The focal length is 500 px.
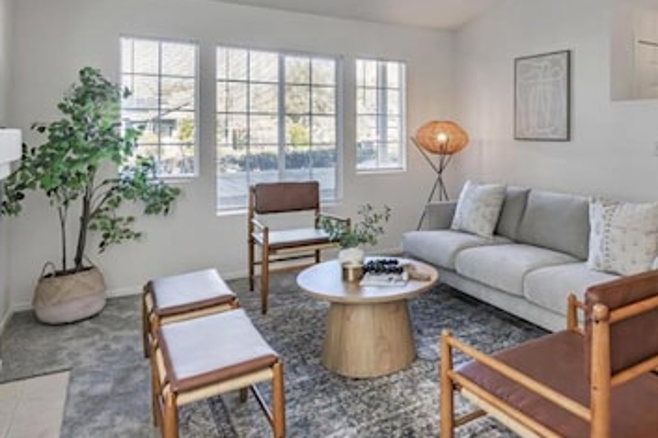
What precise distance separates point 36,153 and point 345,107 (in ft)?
8.61

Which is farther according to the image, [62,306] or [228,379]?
[62,306]

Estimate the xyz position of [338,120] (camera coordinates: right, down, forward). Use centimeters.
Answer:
(13, -103, 509)

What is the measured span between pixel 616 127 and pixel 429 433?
113 inches

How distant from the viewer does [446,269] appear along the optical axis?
3957 millimetres

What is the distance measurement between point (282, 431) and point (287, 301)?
81.0 inches

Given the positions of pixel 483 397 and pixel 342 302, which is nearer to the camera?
pixel 483 397

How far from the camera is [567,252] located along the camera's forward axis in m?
3.53

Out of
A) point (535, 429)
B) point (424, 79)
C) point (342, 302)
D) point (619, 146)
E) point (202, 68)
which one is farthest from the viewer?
point (424, 79)

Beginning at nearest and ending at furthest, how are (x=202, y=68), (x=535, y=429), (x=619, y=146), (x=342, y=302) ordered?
(x=535, y=429) → (x=342, y=302) → (x=619, y=146) → (x=202, y=68)

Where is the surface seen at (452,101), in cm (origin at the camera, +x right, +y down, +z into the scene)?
(145, -137, 554)

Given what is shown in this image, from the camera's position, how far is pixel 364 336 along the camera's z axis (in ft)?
9.37

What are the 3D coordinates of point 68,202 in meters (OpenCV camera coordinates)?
(-1.89, -0.17, 4.09)

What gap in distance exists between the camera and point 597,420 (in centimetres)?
122

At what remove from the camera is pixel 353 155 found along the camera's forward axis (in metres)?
5.15

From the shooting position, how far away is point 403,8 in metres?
4.71

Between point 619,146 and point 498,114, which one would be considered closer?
point 619,146

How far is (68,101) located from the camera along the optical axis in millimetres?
3872

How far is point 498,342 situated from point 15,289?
3.50 meters

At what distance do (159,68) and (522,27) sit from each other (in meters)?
3.33

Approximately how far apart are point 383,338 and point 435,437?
680 mm

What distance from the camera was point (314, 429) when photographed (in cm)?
242

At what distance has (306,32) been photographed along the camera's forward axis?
4780 mm
